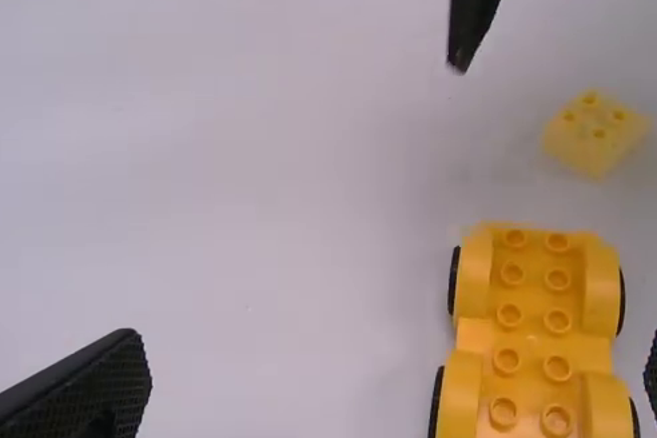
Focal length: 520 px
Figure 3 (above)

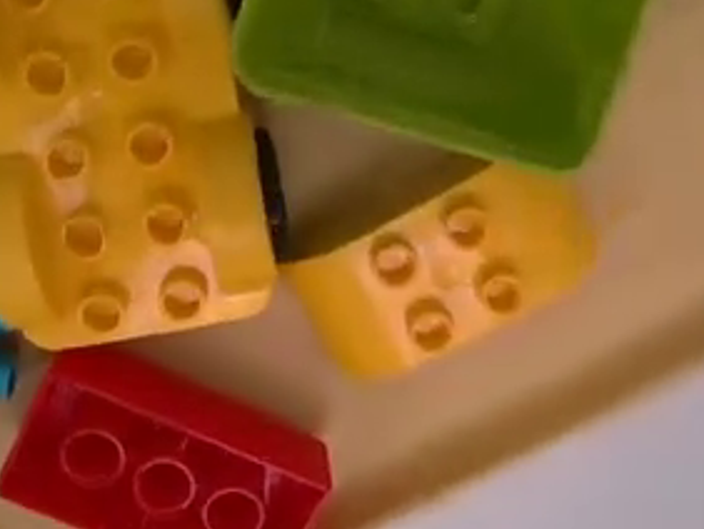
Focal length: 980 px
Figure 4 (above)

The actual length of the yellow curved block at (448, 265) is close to 6.1 centimeters.
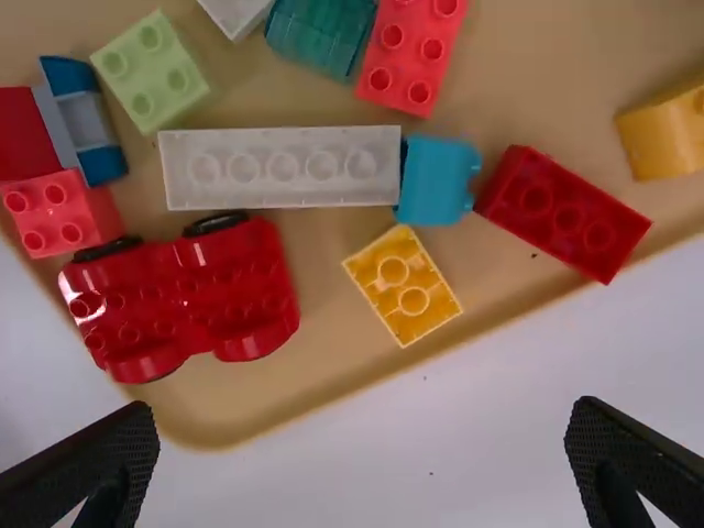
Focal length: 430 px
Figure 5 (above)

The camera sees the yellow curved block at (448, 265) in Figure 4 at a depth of 20.0 centimeters.
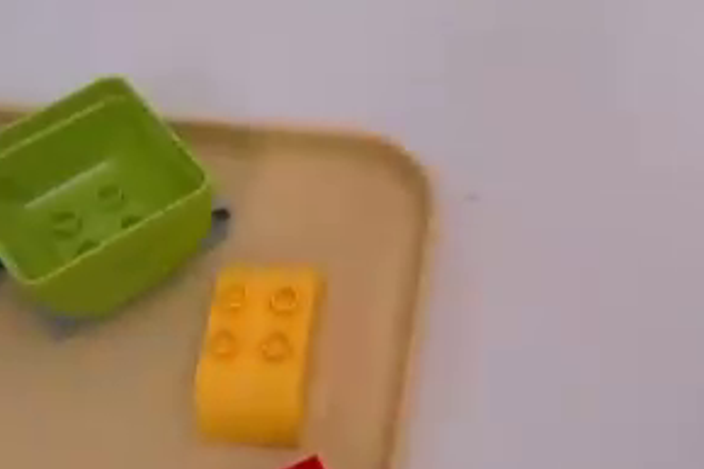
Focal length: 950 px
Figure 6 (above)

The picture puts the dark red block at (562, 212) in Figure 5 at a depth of 17.7 centimeters.
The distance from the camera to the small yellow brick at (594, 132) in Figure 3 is 23.9 centimeters.
